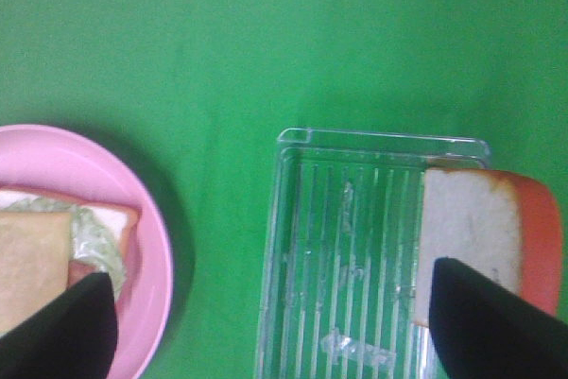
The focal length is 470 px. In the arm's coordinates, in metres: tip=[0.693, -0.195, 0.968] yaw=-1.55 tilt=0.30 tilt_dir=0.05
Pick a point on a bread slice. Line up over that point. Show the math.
Bread slice: at (493, 220)
Spot straight below the gripper: (261, 197)
Gap right in the image ≈ 0.114 m
Gap up in the image ≈ 0.003 m
Image right, in the arm's axes = (cos(yaw), sin(yaw)) = (cos(-1.55), sin(-1.55)) = (0.021, -1.000)
Image up, in the arm's axes = (-sin(yaw), cos(yaw)) = (1.000, 0.021)
Move = gap right × image right + gap up × image up = 0.114 × (0.021, -1.000) + 0.003 × (1.000, 0.021) = (0.005, -0.114) m
Goal = tip + move = (0.693, -0.195) + (0.005, -0.114) = (0.698, -0.309) m
Distance to move = √(0.005² + (-0.114)²) = 0.114 m
Already lined up (within 0.02 m)? 0.114 ≥ 0.02, so no
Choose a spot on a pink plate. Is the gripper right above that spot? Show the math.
Pink plate: at (45, 157)
Spot straight below the gripper: (261, 197)
Gap right in the image ≈ -0.156 m
Gap up in the image ≈ 0.027 m
Image right, in the arm's axes = (cos(yaw), sin(yaw)) = (cos(-1.55), sin(-1.55)) = (0.021, -1.000)
Image up, in the arm's axes = (-sin(yaw), cos(yaw)) = (1.000, 0.021)
Move = gap right × image right + gap up × image up = -0.156 × (0.021, -1.000) + 0.027 × (1.000, 0.021) = (0.024, 0.157) m
Goal = tip + move = (0.693, -0.195) + (0.024, 0.157) = (0.717, -0.038) m
Distance to move = √(0.024² + 0.157²) = 0.159 m
Lined up (within 0.02 m)? 0.159 ≥ 0.02, so no
